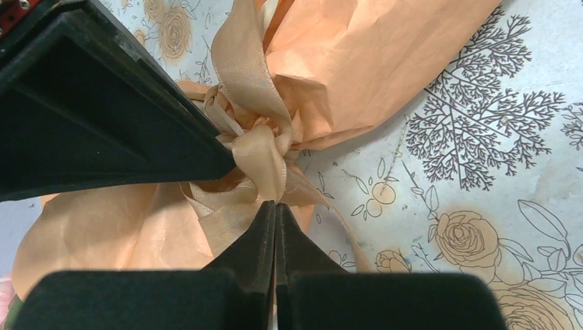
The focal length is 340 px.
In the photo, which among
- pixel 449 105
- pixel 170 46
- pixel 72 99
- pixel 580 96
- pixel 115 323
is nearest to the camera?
pixel 115 323

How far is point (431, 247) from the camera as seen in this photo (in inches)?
6.42

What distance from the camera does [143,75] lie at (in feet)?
0.353

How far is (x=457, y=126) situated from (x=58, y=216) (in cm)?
20.6

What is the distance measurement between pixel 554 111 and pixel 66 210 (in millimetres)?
230

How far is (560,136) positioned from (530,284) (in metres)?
0.061

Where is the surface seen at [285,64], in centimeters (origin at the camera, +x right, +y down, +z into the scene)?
(-0.2, -3.8, 12.5)

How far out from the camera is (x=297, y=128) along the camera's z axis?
0.486ft

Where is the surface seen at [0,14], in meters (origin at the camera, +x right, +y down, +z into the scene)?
(-0.073, -0.038, 0.081)

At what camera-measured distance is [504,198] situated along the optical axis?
0.467 ft

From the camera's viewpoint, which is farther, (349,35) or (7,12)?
(349,35)

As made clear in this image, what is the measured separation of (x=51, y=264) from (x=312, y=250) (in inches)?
6.32

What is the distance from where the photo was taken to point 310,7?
0.127 m

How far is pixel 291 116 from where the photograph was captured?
0.146 m

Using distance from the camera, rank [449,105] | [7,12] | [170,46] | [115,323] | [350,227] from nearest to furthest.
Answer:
[115,323], [7,12], [449,105], [350,227], [170,46]

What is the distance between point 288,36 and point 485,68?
8.4 cm

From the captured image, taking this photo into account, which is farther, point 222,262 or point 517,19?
point 517,19

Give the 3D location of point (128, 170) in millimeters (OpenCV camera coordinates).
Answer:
(-62, 2, 125)

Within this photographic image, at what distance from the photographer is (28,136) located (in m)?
0.106

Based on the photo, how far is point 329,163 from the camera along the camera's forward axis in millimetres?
193

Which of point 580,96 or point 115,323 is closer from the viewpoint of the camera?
point 115,323

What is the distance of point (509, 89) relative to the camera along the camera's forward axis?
0.450 feet

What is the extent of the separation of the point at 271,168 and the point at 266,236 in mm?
40
